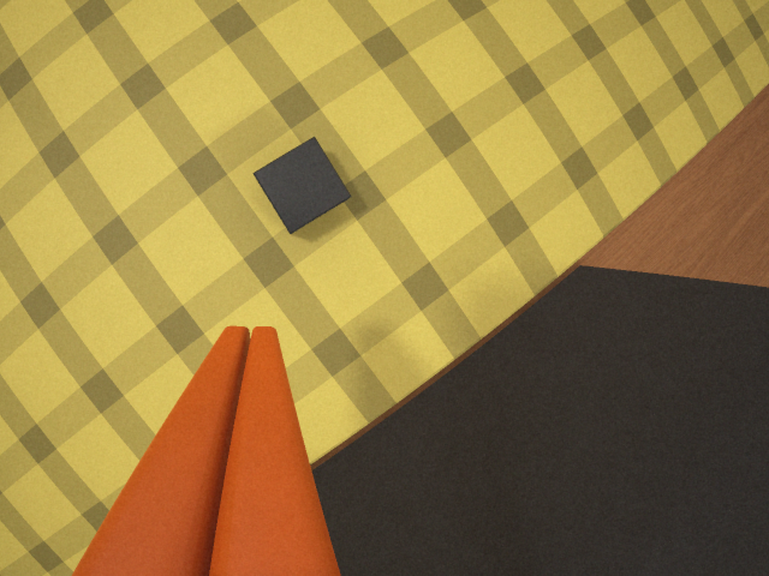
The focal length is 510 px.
gripper lateral delta to the spot at 214,231 ... left by 0.04 m
end effector to the cube at 302,185 axial ... 0.10 m
forward reach from fingertips to the spot at 368,361 ... 0.09 m
the spot at 368,361 L/R of the fingertips ... right
